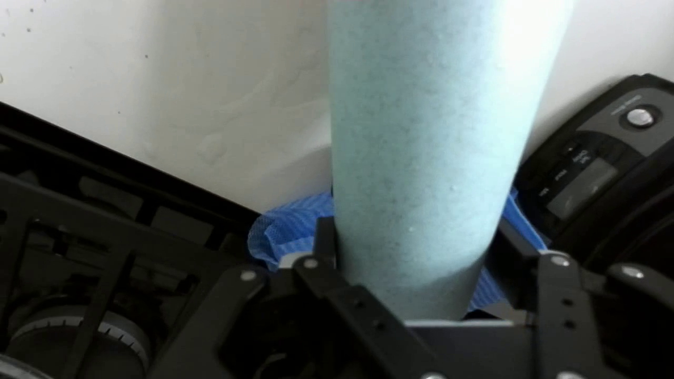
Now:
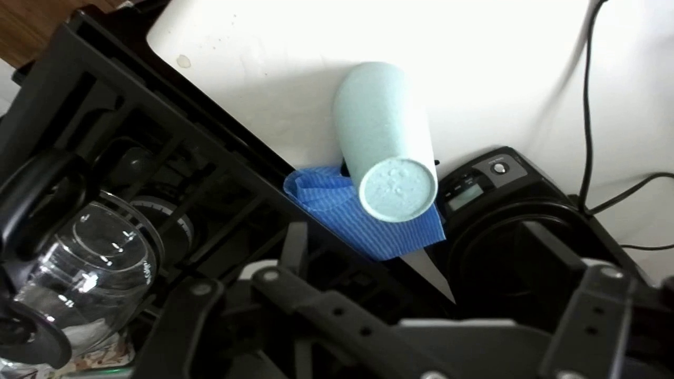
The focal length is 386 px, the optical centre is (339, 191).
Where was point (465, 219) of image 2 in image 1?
[594, 232]
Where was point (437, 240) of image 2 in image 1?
hidden
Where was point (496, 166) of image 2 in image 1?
[631, 116]
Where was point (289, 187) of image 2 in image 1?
[259, 245]
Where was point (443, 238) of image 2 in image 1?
hidden
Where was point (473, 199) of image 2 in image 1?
[598, 190]
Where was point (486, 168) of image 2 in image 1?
[611, 125]
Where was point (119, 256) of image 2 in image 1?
out of view
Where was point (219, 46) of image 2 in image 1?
[35, 22]
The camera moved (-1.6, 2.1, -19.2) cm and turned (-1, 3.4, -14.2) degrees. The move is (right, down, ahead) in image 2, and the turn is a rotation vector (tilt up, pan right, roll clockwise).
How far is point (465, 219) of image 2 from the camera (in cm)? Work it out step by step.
Same point in image 1: (594, 232)
Lens distortion: small
Corrected for the turn = (594, 232) rotated by (1, -3.4, 14.2) degrees = (546, 280)
Shift in x = 546 - 465 = 81 px
Pixels from centre = 546 - 339 = 207 px
Depth = (focal length · move right - pixels from centre · move ahead) / shift = (386 · (-1.6) - 207 · (-19.2)) / 81 = (-617.6 - (-3974.4)) / 81 = 3356.8 / 81 = 41.4 cm
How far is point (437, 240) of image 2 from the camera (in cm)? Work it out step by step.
Same point in image 1: hidden, so can't triangulate
Depth by eye ≈ 43.6 cm
